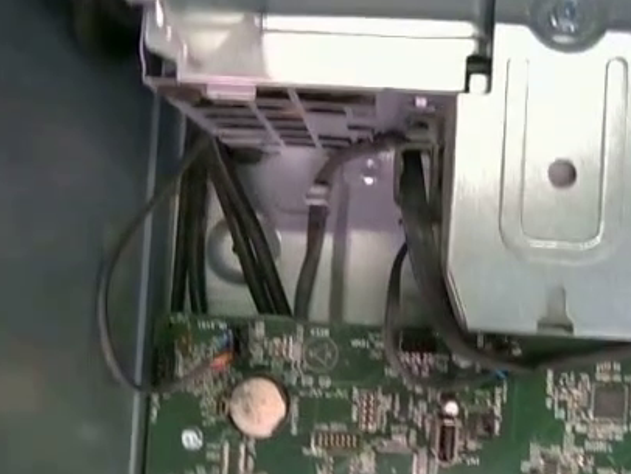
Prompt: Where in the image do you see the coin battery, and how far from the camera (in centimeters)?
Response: 258,403, 21 cm

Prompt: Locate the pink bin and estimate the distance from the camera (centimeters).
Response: Not in frame

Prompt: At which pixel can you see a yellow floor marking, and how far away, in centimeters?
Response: No yellow floor marking in this image

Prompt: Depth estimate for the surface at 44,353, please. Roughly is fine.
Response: 16 cm

